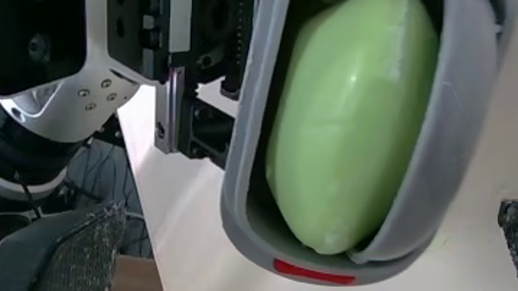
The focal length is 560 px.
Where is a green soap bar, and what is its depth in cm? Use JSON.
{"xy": [358, 85], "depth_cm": 8.1}
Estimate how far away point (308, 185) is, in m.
0.09
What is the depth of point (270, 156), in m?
0.10
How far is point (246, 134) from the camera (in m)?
0.10
